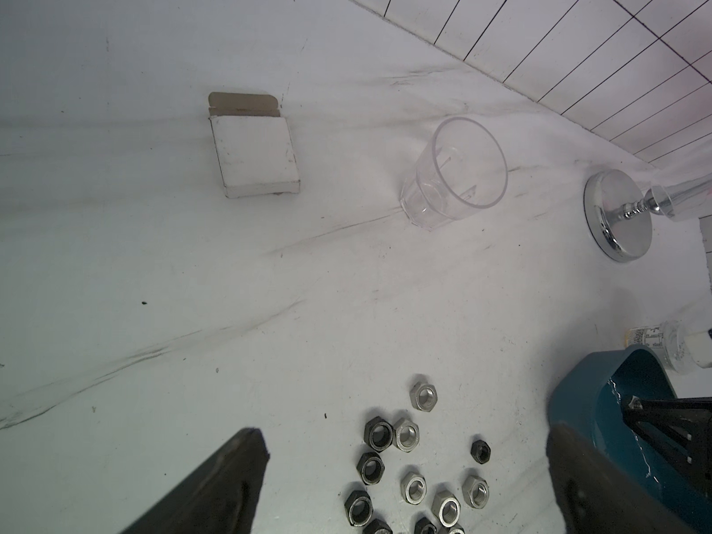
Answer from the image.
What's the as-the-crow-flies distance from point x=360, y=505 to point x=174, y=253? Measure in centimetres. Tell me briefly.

The 3D distance between point x=360, y=505 and point x=174, y=253 comes to 24.9 centimetres.

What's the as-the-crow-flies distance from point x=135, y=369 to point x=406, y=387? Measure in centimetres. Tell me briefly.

The 3D distance between point x=135, y=369 and point x=406, y=387 comes to 21.9 centimetres.

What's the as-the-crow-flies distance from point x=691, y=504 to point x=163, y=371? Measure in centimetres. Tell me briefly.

The 3D distance between point x=691, y=504 and point x=163, y=371 comes to 58.6 centimetres.

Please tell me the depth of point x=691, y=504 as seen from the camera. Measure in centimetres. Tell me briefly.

Point x=691, y=504 is at a depth of 31.2 centimetres.

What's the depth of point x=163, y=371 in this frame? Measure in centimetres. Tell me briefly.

Looking through the camera, point x=163, y=371 is about 23.9 centimetres away.

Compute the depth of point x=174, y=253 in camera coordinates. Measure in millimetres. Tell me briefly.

The distance between the lens and point x=174, y=253 is 256 millimetres.

